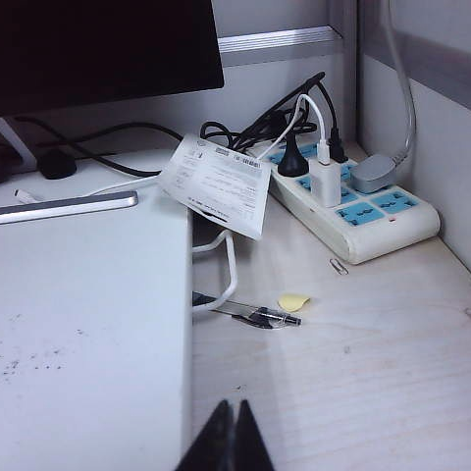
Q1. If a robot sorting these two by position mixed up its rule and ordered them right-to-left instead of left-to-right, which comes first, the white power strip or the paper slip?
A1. the white power strip

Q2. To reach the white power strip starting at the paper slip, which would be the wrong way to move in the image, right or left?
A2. left

